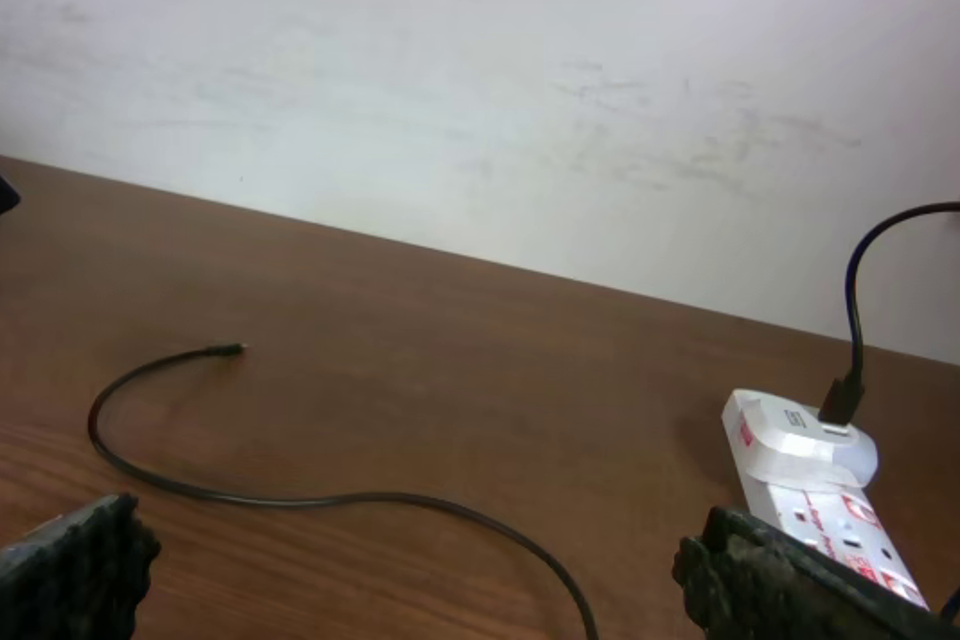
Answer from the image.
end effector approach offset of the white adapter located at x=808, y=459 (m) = 0.191
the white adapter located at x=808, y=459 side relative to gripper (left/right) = right
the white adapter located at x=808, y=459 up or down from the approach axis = down
